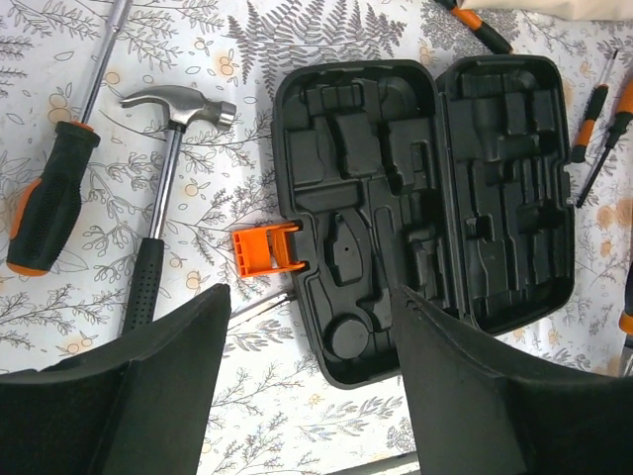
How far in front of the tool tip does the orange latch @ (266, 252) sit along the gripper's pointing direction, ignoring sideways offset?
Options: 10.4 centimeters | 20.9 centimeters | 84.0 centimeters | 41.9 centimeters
10.4 centimeters
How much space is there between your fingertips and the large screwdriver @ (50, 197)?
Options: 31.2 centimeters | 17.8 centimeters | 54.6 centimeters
17.8 centimeters
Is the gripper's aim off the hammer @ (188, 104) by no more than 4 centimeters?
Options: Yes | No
No
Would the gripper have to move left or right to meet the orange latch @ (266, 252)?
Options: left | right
left
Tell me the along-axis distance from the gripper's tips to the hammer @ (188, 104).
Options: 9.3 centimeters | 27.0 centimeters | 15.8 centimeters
15.8 centimeters
